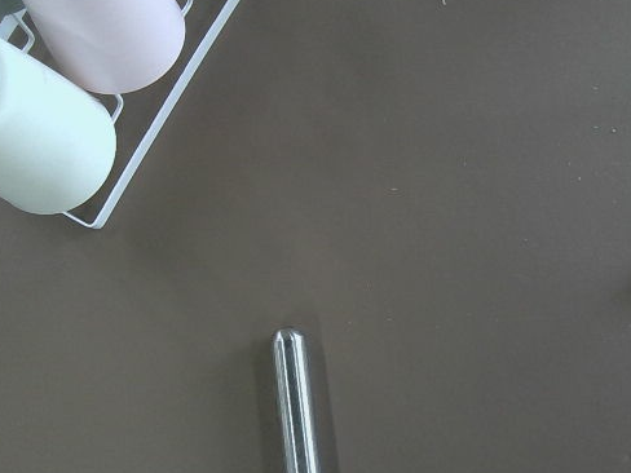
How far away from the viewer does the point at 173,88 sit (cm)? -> 42.2cm
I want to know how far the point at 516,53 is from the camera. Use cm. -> 42.4cm
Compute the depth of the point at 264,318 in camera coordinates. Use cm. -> 40.7cm
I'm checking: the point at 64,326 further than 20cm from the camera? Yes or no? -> yes
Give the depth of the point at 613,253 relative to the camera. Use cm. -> 40.7cm
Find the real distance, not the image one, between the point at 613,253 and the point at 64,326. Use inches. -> 14.8in
